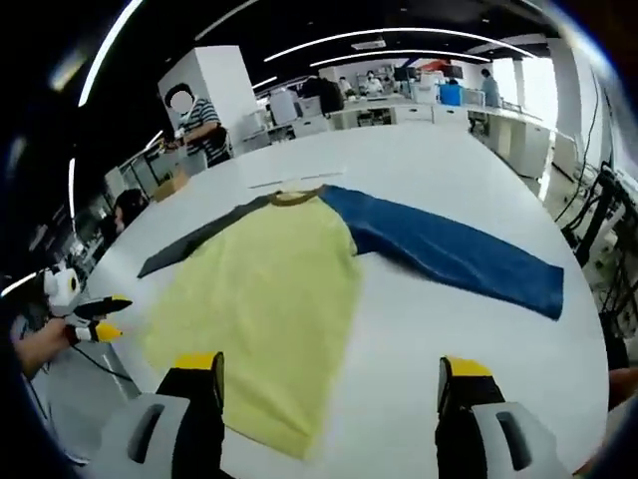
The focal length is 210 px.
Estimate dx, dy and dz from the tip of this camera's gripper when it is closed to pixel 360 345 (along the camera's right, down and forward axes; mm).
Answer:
(18, 21, 46)

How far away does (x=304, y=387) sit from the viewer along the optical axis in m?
0.156

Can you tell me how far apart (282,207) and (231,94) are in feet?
10.584

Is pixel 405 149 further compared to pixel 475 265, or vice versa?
pixel 405 149

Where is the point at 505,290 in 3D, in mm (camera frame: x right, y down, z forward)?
(183, 33, 157)

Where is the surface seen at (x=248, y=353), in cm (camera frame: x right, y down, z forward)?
(-8.0, 9.8, 19.1)

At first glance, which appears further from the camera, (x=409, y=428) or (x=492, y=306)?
(x=492, y=306)

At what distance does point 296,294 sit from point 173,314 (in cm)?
22.2

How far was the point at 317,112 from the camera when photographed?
199.7 centimetres

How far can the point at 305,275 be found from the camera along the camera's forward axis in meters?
0.239

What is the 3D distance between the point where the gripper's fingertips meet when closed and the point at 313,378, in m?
0.063

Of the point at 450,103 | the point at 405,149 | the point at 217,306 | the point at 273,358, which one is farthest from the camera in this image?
the point at 450,103

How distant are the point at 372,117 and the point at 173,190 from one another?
4347 millimetres

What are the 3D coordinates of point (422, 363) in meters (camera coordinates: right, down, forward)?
(0.078, 0.086, 0.145)

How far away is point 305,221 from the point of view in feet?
1.105

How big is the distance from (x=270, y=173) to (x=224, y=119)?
8.625 feet

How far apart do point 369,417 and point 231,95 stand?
3581 mm

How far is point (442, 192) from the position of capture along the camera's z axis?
1.058 feet

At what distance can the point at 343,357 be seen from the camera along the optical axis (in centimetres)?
16.9

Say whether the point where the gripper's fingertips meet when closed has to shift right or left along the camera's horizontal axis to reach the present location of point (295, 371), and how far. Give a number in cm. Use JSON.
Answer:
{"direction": "left", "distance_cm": 3.9}

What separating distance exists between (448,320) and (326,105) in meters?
2.466

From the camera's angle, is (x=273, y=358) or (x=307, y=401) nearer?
(x=307, y=401)

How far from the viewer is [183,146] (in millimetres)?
1225

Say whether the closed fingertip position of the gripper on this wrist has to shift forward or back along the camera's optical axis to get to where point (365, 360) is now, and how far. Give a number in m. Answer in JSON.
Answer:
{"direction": "forward", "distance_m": 0.035}

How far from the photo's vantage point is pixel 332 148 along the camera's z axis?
67.8cm

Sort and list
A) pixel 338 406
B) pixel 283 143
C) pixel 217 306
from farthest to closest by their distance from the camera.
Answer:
pixel 283 143 > pixel 217 306 > pixel 338 406

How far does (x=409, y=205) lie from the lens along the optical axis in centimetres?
31.7
